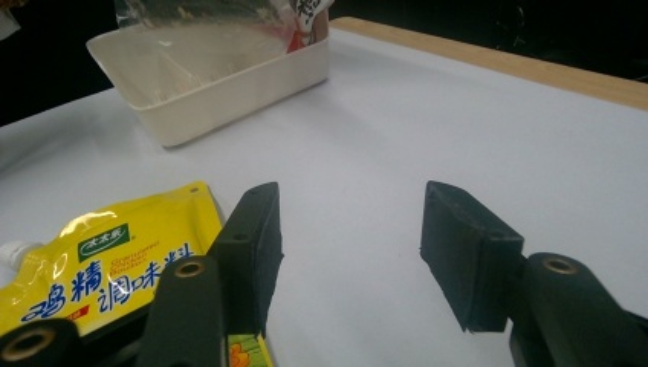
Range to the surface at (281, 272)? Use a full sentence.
From the lens, the surface at (281, 272) is about 20.7 cm away.
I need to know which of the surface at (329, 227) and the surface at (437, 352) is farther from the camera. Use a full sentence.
Between the surface at (329, 227) and the surface at (437, 352), the greater distance from the camera belongs to the surface at (329, 227).
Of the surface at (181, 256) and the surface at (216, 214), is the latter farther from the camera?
yep
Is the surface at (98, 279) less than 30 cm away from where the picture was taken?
yep
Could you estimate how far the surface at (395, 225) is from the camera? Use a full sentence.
In camera coordinates, the surface at (395, 225) has a depth of 22.3 cm.
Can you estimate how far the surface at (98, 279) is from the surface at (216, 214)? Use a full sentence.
From the surface at (216, 214) to the surface at (98, 279) it is 8.0 cm.
